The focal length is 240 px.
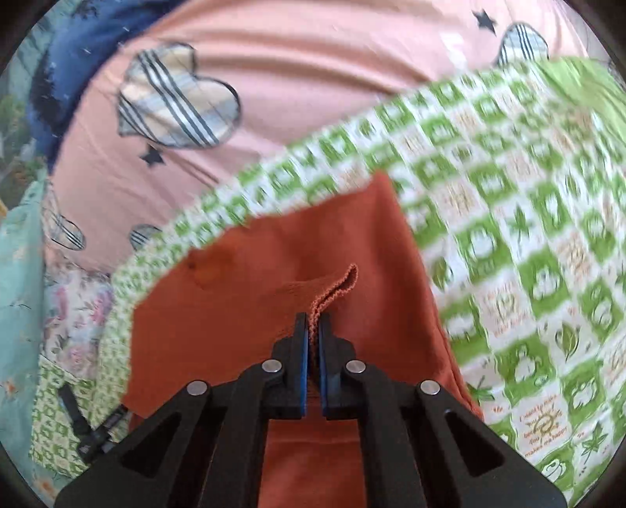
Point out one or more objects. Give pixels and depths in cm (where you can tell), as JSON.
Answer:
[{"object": "pink quilt", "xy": [313, 98], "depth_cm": 26.4}, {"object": "green-and-white checked sheet", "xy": [528, 254]}, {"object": "rust-orange sweater", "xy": [274, 313], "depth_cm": 20.1}]

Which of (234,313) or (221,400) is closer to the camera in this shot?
(221,400)

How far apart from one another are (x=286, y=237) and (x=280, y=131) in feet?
0.54

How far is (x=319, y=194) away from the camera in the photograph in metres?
0.28

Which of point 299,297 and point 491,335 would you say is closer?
point 491,335

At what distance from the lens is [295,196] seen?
295 millimetres

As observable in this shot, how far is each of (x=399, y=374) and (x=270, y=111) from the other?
0.32 meters

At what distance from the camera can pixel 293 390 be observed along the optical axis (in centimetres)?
6.7

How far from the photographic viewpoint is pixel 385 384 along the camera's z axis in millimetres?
63

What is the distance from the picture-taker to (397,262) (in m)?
0.16

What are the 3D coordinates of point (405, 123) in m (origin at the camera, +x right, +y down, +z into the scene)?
(0.112, -0.158, 0.235)

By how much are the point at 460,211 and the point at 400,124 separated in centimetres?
13.8

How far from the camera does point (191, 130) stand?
10.76 inches

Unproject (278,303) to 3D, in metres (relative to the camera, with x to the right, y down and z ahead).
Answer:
(-0.027, 0.039, 0.202)

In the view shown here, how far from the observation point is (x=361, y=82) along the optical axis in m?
0.24

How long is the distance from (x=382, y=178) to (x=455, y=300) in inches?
4.76

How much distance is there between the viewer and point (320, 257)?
0.20 meters

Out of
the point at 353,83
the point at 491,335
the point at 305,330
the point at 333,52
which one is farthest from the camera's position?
the point at 353,83
